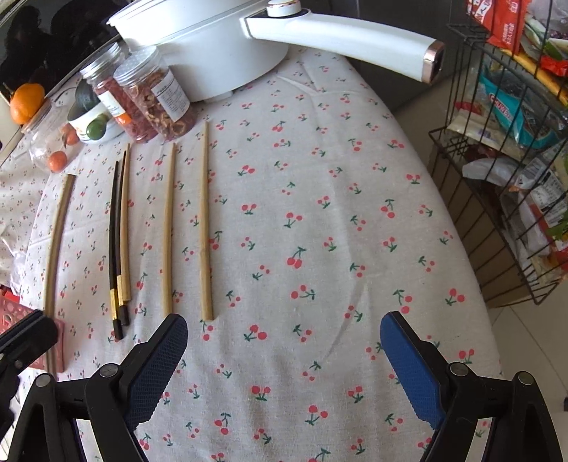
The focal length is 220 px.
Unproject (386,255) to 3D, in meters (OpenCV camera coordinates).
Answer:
(0.077, 0.013, 0.190)

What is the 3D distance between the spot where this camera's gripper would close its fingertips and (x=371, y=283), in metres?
0.082

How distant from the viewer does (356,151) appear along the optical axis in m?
0.238

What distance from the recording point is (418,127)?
1.988ft

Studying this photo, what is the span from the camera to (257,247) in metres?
0.216

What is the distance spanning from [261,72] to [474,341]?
1.235 ft

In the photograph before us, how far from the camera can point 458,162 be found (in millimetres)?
315

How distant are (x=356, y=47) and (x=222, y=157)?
177 mm

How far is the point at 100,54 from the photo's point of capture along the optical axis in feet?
0.648

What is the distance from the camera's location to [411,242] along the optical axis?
18.9cm

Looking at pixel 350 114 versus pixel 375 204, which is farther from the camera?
pixel 350 114

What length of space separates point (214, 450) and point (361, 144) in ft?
0.989

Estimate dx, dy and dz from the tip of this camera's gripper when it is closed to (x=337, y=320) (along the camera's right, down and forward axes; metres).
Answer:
(0.036, 0.021, 0.048)

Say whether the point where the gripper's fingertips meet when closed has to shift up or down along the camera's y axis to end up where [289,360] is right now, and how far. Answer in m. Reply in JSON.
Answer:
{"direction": "down", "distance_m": 0.050}

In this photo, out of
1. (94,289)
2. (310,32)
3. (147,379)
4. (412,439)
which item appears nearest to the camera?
(147,379)

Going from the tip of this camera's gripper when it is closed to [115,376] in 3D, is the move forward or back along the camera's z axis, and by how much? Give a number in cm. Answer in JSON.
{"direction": "back", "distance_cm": 6.1}

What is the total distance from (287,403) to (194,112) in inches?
13.76

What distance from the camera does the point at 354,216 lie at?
21.0 centimetres

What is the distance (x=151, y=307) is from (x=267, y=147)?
7.70 inches

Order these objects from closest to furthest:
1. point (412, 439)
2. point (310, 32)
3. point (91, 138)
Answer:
1. point (412, 439)
2. point (310, 32)
3. point (91, 138)

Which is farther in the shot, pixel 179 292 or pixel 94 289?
pixel 94 289

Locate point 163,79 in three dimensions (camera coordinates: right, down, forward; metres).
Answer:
(-0.138, -0.180, 0.232)

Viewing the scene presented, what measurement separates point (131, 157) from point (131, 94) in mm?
103

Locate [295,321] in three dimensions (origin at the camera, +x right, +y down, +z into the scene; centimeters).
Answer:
(0.8, 6.0, 18.4)

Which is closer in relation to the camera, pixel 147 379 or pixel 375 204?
pixel 147 379

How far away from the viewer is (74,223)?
0.934 feet

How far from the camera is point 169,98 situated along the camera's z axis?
252 millimetres
